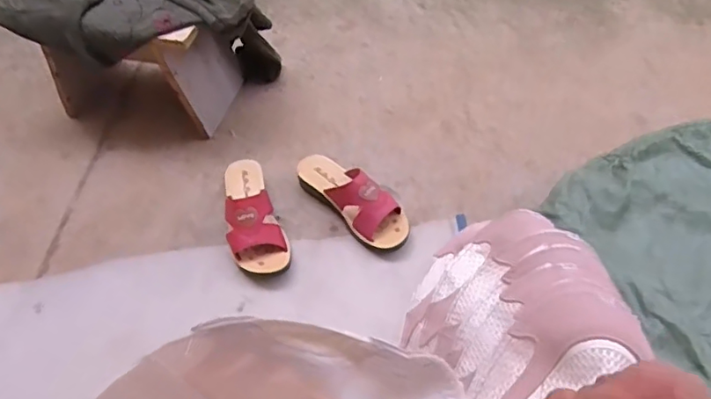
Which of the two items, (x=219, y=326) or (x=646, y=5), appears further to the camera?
(x=646, y=5)

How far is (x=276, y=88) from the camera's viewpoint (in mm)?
1145

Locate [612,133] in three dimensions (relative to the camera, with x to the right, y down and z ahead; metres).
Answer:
(0.459, -0.119, 1.038)

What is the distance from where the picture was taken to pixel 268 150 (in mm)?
1038

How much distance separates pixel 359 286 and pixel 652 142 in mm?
579

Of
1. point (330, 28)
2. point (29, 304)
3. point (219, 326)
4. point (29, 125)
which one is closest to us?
point (219, 326)

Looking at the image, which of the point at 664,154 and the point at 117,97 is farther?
the point at 117,97

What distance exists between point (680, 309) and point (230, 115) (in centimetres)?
82.0

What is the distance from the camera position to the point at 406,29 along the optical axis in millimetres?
1253

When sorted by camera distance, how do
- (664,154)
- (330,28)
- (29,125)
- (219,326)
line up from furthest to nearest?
(330,28) → (29,125) → (664,154) → (219,326)

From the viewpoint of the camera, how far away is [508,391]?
333mm

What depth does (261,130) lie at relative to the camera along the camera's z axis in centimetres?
107.8

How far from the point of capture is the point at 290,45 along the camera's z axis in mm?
1226

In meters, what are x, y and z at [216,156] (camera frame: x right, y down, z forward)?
(-0.247, -0.076, 1.027)

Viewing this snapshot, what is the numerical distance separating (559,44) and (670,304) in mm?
602

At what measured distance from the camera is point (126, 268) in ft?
2.946

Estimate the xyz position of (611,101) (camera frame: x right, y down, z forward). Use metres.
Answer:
(0.481, -0.185, 1.090)

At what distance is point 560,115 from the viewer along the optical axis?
108.4cm

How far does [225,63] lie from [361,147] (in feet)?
0.997

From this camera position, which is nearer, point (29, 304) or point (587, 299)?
point (587, 299)

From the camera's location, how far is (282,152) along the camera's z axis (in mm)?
1035

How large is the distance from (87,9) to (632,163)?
933 millimetres

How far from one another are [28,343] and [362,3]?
3.091ft
